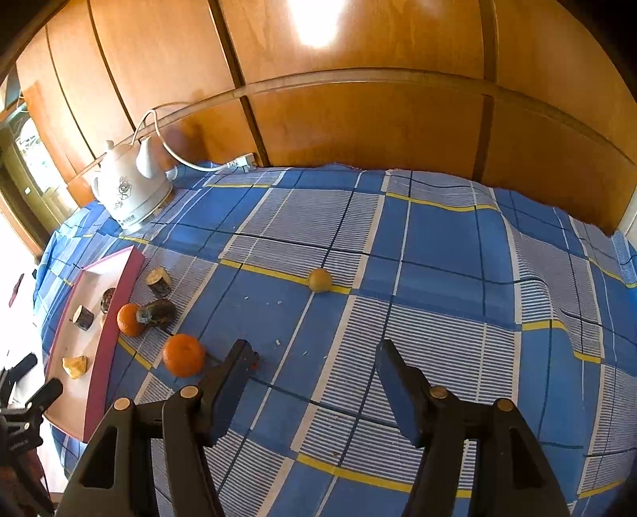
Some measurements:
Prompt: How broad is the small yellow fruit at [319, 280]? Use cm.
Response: 2.3

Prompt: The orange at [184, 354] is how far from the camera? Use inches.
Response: 7.4

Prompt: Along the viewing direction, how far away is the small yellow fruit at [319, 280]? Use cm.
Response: 23.0

